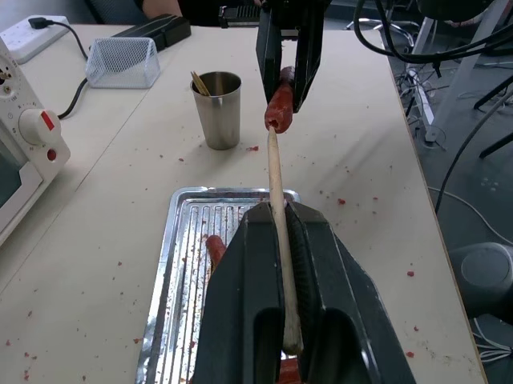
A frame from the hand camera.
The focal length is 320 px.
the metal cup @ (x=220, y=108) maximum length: 0.09 metres
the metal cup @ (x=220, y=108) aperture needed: 0.05 metres
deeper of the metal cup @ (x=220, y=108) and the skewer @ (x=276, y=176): the metal cup
